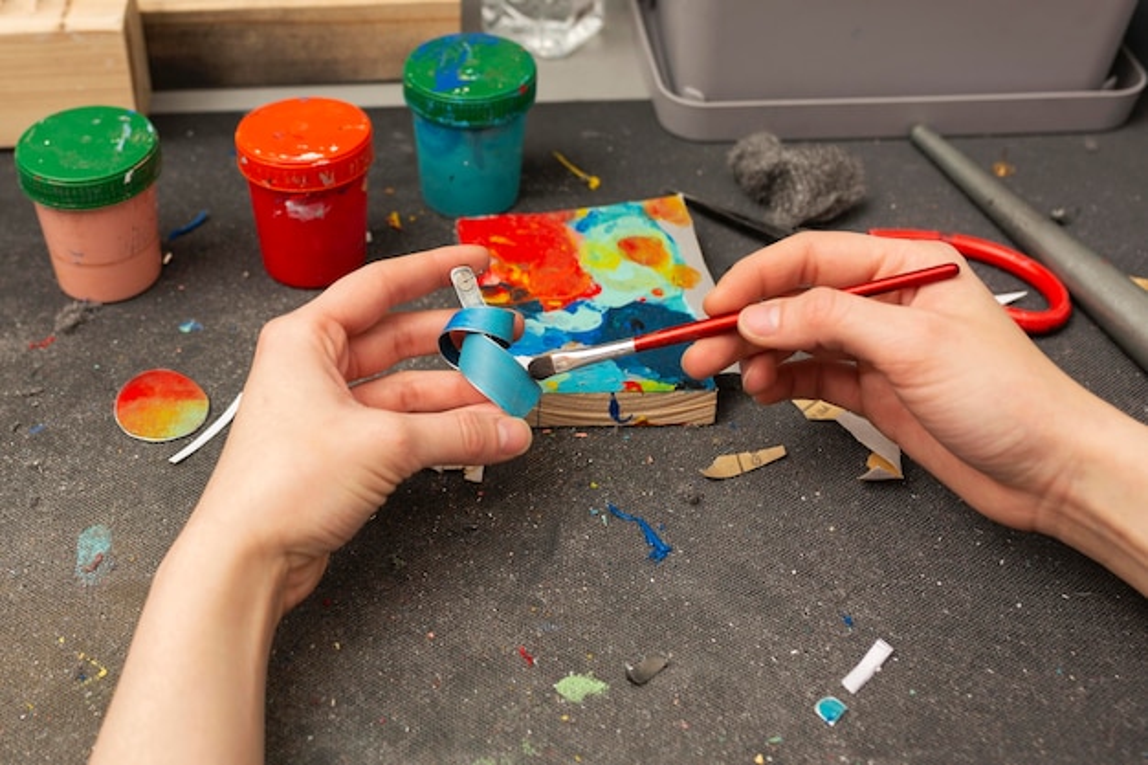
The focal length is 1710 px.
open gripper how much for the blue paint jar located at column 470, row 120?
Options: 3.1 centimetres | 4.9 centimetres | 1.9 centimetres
4.9 centimetres
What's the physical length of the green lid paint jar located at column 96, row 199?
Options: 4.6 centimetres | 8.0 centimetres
8.0 centimetres
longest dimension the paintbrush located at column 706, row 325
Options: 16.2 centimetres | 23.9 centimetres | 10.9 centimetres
16.2 centimetres
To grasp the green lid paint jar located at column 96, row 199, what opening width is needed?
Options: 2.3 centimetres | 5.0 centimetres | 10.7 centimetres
5.0 centimetres
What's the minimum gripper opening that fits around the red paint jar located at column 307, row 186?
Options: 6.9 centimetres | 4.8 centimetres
4.8 centimetres
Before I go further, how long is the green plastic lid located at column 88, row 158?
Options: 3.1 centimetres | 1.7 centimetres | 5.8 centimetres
5.8 centimetres
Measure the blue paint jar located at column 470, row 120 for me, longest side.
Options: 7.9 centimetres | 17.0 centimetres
7.9 centimetres
